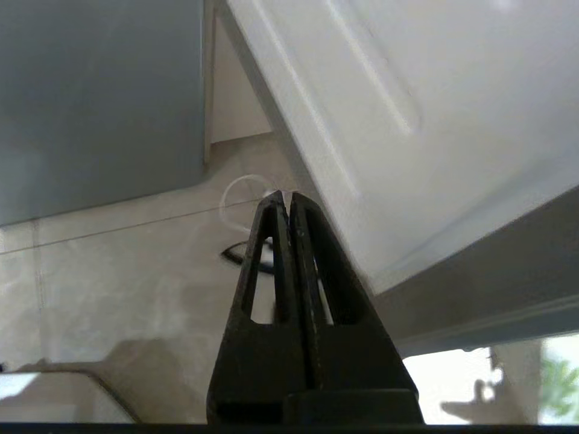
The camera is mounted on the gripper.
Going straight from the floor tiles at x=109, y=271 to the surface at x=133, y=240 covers 10.1 centimetres.
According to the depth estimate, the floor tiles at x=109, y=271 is 97.5 centimetres from the camera.
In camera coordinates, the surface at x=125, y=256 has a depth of 99.8 centimetres.
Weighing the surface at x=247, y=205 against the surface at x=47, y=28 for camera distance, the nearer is the surface at x=47, y=28.
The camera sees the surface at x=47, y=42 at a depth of 55.1 centimetres.
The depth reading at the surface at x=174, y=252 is 102.4 centimetres.
